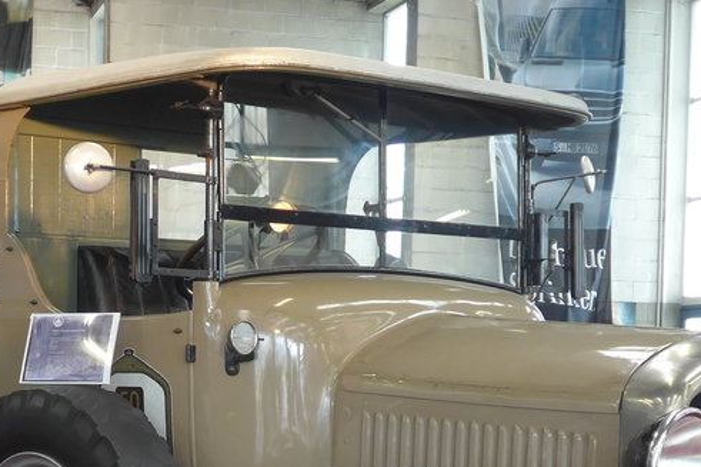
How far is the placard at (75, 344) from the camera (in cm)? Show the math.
Opposite edges: (24, 349), (115, 349)
True span ≈ 25.9 cm
Span in pixels = 115 - 24 = 91 px
Focal length ≈ 1680 px
Distance = focal length * true span / span in pixels = 1680 * 25.9 / 91 = 478.2 cm
